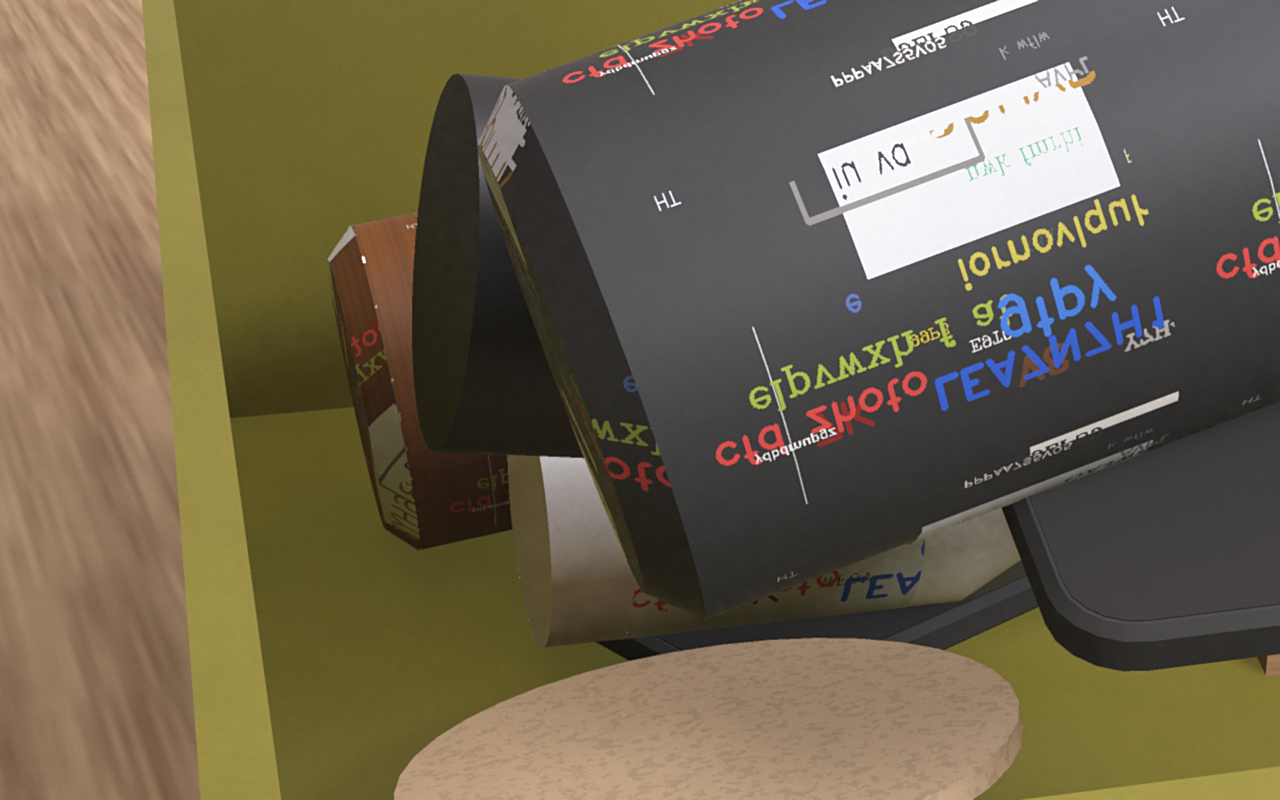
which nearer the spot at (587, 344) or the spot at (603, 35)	The spot at (587, 344).
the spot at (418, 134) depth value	549 mm.
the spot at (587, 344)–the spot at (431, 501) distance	200 mm.
